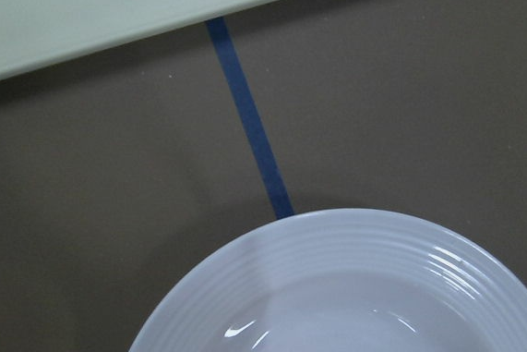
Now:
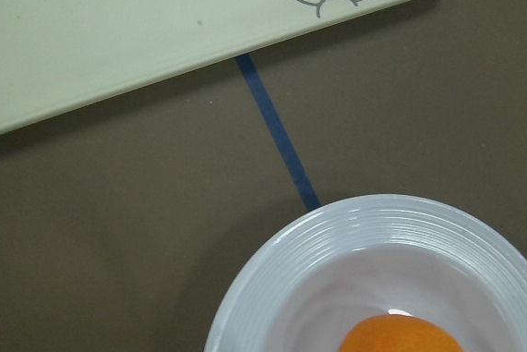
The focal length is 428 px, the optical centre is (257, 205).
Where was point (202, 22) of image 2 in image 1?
out of view
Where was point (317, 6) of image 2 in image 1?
out of view
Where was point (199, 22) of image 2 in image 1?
out of view
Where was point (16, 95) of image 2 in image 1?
out of view
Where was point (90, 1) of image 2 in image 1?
out of view
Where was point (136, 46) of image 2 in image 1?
out of view
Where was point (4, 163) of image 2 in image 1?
out of view
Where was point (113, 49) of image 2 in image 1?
out of view
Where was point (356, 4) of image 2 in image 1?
out of view
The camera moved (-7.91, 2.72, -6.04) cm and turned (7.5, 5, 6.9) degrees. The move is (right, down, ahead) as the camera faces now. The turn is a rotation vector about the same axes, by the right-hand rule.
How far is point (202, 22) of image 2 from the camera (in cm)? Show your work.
In image 1: out of view, so can't triangulate
Depth by eye ≈ 27.9 cm
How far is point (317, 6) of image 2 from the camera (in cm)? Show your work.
In image 1: out of view, so can't triangulate
Depth by eye ≈ 29.3 cm
